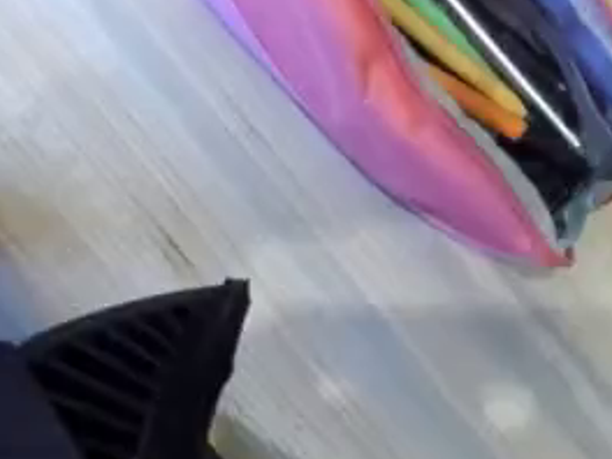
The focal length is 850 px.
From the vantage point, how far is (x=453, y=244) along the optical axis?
0.398 metres

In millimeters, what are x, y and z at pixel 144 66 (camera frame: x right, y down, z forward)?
(-72, -75, 403)

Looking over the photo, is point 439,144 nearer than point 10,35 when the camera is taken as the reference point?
Yes

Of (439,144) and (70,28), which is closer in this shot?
(439,144)

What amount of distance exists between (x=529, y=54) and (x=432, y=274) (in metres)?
0.113

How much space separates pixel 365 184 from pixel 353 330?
0.227 ft

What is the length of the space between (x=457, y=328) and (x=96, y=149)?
0.186 meters

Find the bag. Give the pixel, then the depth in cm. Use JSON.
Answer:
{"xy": [316, 42], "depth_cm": 33.7}

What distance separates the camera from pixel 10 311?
0.405m

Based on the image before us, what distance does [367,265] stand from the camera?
40.0cm

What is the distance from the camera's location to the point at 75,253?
40.4 centimetres

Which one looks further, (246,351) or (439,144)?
(246,351)

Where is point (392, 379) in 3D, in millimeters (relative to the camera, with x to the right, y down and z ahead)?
(41, 71, 400)

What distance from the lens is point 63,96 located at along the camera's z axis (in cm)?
40.4

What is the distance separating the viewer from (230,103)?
1.317 ft

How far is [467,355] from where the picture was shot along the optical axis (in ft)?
1.307

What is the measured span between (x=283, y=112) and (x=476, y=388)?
0.159 metres

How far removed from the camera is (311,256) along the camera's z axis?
401mm
